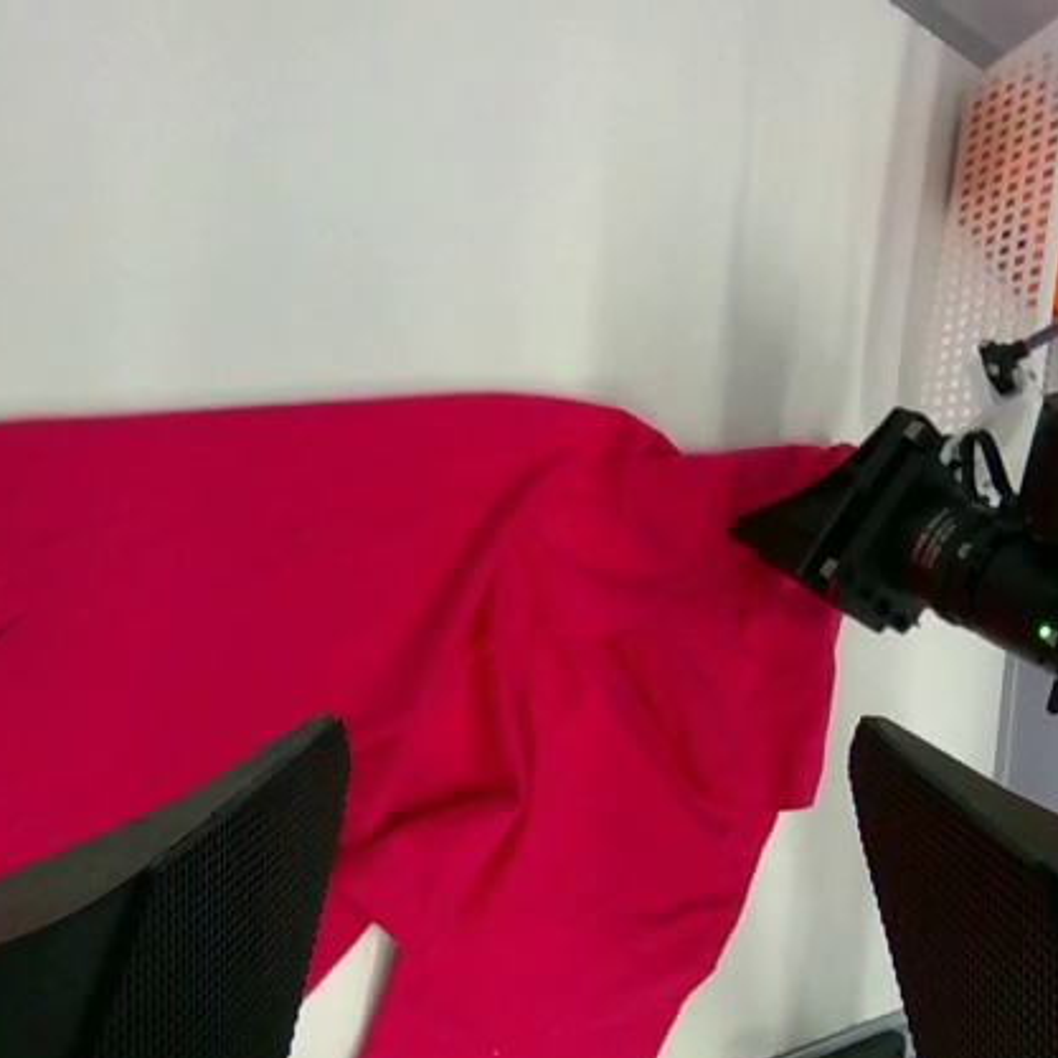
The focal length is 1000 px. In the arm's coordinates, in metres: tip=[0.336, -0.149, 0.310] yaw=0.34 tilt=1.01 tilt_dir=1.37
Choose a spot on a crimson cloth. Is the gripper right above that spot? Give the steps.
Crimson cloth: at (67, 620)
Going straight down, the gripper lands at: (108, 625)
Gap right in the image ~ -0.014 m
Gap up in the image ~ 0.003 m
Image right, in the arm's axes = (cos(yaw), sin(yaw)) = (cos(0.34), sin(0.34)) = (0.943, 0.333)
Image up, in the arm's axes = (-sin(yaw), cos(yaw)) = (-0.333, 0.943)
Move = gap right * image right + gap up * image up = -0.014 * (0.943, 0.333) + 0.003 * (-0.333, 0.943) = (-0.014, -0.002) m
Goal = tip + move = (0.336, -0.149) + (-0.014, -0.002) = (0.322, -0.151) m
Distance to move = sqrt((-0.014)**2 + (-0.002)**2) = 0.014 m
Lined up (within 0.02 m)? 0.014 < 0.02, so yes
